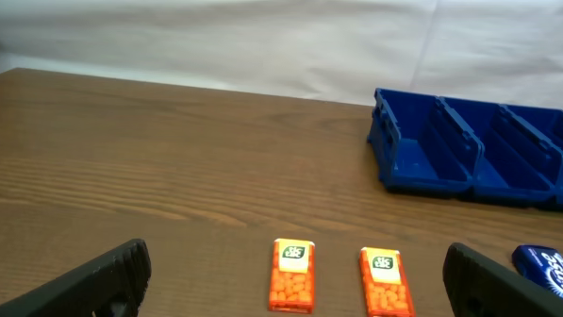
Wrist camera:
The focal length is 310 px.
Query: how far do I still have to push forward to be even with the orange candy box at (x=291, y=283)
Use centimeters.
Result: 11.1 centimeters
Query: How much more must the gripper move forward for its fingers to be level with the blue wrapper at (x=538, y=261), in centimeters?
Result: 15.2 centimeters
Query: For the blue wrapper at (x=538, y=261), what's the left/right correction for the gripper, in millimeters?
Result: right by 226 millimeters
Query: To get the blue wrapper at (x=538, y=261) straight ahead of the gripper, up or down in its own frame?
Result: down
